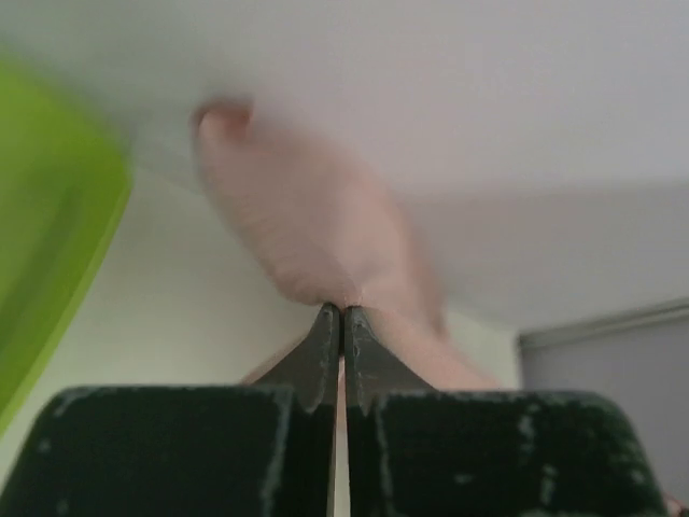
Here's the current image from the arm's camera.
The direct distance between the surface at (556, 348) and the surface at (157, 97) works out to 92 centimetres.
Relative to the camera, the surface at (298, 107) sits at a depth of 42 centimetres.
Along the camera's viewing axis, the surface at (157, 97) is 42 centimetres out.
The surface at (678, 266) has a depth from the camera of 63 centimetres.
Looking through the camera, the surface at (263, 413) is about 3 centimetres away.
